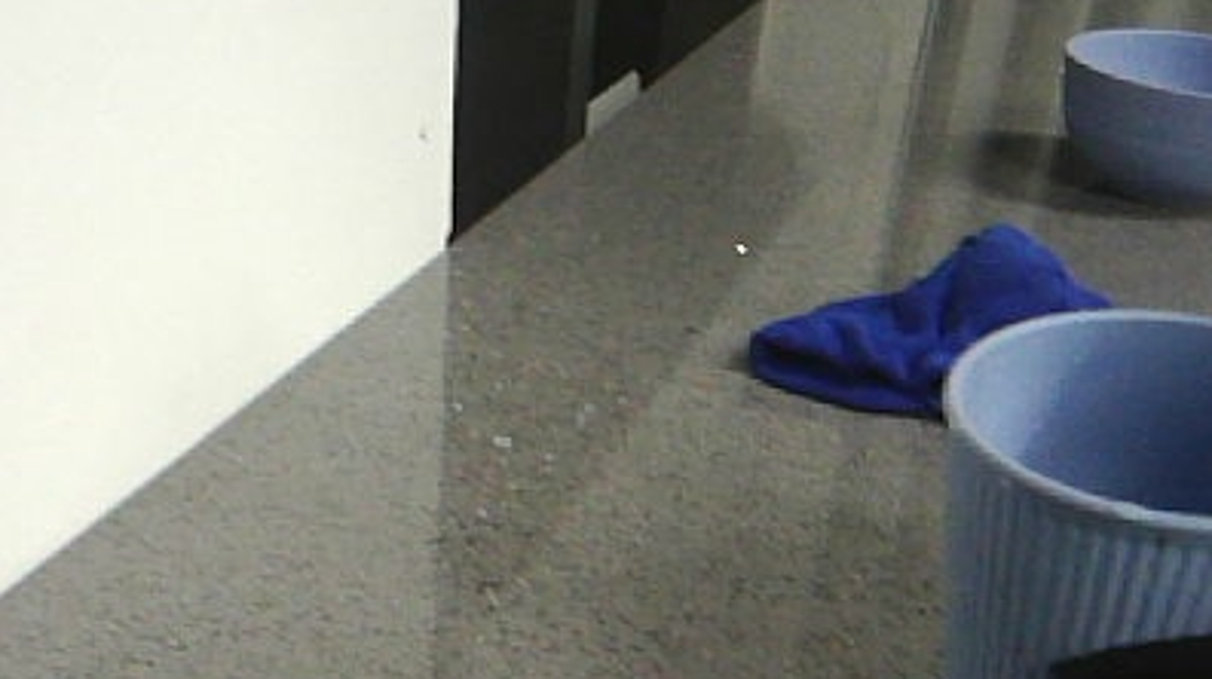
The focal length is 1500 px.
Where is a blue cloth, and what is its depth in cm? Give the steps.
Location: (935, 322)
Opposite edges: (797, 395), (1073, 275)
Span in the image = √((1073 - 797)² + (395 - 275)²) = 301 px
Real span ≈ 12.8 cm
Distance from the camera = focal length · real span / span in the image = 1500 · 12.8 / 301 = 63.8 cm
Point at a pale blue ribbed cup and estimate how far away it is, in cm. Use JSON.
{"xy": [1146, 521], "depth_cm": 27.5}
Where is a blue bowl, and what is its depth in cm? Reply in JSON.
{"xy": [1201, 111], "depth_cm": 79.8}
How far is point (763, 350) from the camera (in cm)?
66.3
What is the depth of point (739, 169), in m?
0.886
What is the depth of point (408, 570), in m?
0.506
